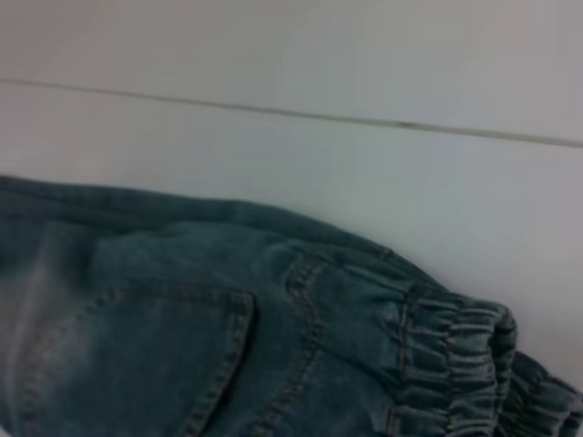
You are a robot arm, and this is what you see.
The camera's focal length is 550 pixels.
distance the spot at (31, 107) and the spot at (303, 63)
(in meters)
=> 0.276 meters
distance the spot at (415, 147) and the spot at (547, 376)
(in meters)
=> 0.161 meters
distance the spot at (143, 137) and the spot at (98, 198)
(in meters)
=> 0.066 meters
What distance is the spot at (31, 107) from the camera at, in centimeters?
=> 53.2 centimeters
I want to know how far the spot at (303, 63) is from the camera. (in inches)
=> 17.2 inches
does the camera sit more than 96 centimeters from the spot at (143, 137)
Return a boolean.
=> False
